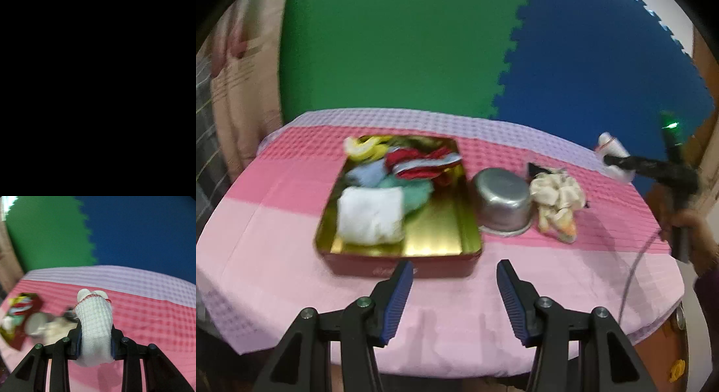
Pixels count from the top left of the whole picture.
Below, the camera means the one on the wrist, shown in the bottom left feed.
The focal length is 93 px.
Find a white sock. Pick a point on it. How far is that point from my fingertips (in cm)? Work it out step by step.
Where the fingertips would meet: at (96, 323), depth ~ 12.9 cm
White sock: at (96, 331), depth ~ 8.3 cm
Forward = object depth - fingertip depth = 8.3 - 12.9 = -4.6 cm
Right of the fingertips ~ 0.0 cm
Down from the fingertips ~ -0.5 cm
Straight-line distance = sqrt(forward**2 + right**2 + down**2) = sqrt((-4.6)**2 + 0.0**2 + (-0.5)**2) = 4.6 cm
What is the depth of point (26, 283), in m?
0.526
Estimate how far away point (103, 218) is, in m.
0.264
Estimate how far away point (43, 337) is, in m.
0.225
